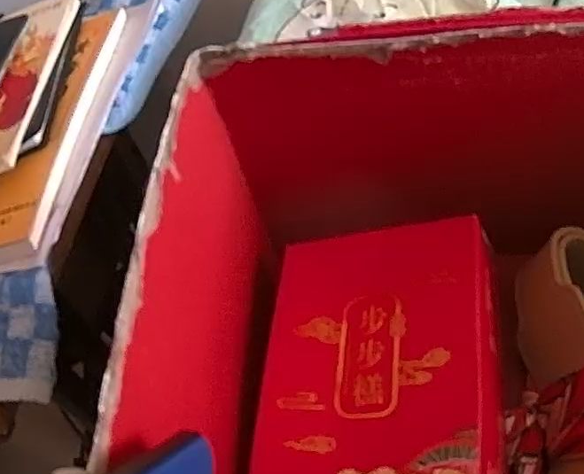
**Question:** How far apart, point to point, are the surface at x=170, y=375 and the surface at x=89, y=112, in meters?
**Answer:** Best guess: 0.33 m.

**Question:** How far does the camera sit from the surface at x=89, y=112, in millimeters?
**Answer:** Around 462 mm.

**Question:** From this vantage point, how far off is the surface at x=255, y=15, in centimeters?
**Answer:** 49 cm or so.

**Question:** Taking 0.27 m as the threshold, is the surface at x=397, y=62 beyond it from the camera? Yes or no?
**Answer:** no

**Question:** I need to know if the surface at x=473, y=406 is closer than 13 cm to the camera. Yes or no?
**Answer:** no

